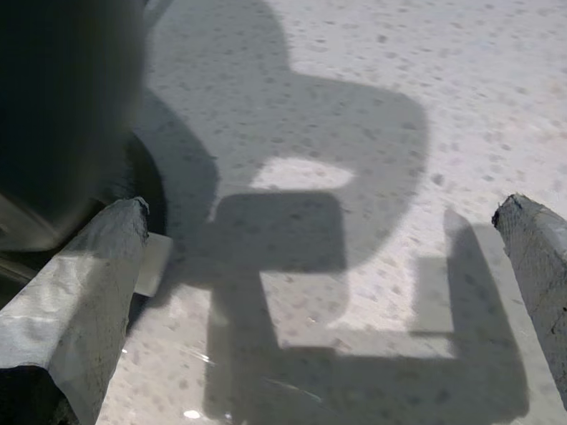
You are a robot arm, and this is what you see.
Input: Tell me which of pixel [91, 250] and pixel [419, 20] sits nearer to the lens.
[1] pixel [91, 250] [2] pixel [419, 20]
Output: [1]
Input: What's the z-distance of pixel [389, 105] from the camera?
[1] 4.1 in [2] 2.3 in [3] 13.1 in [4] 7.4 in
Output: [4]
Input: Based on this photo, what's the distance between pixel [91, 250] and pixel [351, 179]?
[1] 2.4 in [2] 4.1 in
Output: [2]
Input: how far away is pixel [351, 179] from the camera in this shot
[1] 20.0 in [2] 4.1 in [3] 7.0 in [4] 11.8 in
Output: [3]
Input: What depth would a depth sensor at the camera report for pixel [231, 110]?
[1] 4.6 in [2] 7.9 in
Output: [2]
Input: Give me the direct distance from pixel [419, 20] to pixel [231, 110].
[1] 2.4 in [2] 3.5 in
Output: [2]
